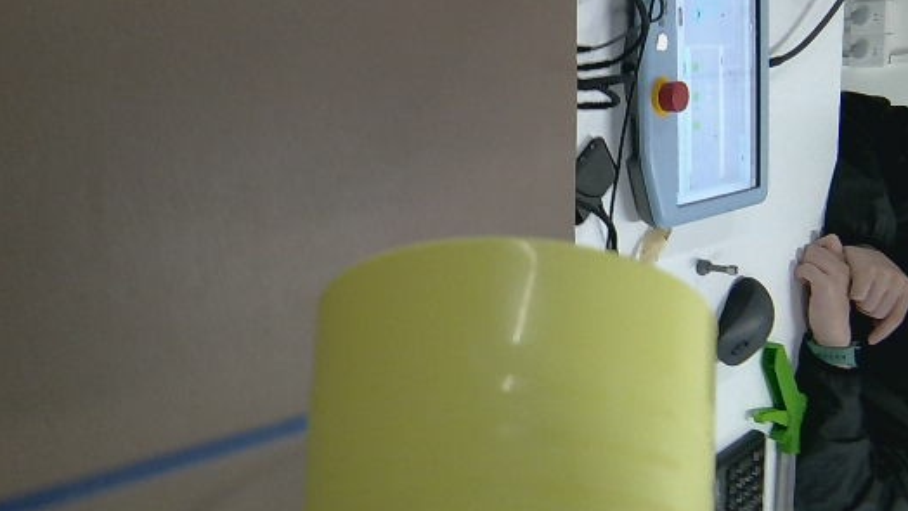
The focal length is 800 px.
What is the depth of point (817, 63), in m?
0.887
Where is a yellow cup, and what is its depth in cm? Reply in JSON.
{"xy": [510, 425], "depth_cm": 10.5}
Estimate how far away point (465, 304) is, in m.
0.110
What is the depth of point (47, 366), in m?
0.359
